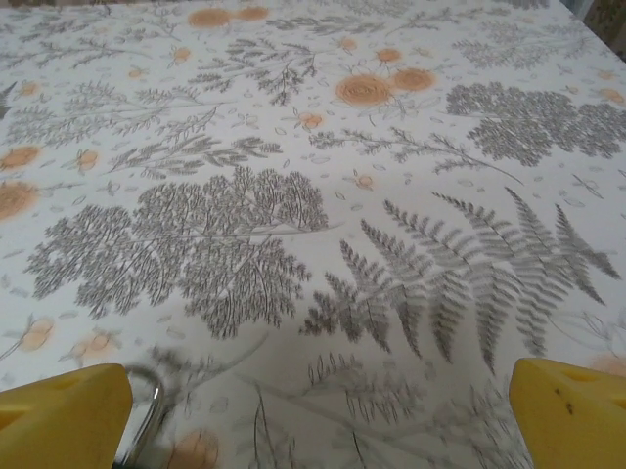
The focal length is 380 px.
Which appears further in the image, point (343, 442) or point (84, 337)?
point (84, 337)

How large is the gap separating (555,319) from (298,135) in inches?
7.03

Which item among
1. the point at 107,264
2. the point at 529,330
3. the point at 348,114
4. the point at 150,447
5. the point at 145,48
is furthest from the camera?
the point at 145,48

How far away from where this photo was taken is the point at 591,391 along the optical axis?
0.234ft

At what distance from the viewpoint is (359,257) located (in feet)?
0.639

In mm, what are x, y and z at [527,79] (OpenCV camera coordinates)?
(163, -119, 291)

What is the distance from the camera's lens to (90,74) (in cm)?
30.0

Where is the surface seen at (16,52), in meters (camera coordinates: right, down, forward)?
(-0.256, -0.155, 0.323)

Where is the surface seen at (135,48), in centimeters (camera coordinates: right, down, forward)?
(-15.5, -16.0, 32.4)

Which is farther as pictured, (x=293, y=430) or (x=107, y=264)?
(x=107, y=264)

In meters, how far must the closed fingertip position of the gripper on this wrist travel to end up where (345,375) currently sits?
0.071

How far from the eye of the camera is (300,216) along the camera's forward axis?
211 mm

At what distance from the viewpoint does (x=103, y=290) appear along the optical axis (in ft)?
0.606

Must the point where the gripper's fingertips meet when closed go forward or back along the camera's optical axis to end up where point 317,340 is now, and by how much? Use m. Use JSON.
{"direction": "forward", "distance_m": 0.075}

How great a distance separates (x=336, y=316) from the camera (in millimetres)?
176

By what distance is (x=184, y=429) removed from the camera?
148 mm

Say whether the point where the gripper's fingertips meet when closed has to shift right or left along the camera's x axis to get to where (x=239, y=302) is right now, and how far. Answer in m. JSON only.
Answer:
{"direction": "left", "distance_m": 0.037}

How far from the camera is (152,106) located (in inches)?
10.77

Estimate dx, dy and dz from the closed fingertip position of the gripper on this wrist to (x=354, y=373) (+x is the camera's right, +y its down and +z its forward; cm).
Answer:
(1.5, 2.3, 6.7)

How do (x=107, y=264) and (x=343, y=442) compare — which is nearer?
(x=343, y=442)

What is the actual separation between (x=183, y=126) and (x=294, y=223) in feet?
0.380

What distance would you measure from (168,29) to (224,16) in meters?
0.054

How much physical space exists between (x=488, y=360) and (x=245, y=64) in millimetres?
272

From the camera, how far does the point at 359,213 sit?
0.212m

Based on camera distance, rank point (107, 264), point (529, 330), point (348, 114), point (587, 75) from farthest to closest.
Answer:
point (587, 75) → point (348, 114) → point (107, 264) → point (529, 330)

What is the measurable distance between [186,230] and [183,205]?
0.061 feet

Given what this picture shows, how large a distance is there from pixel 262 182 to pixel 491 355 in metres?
0.150
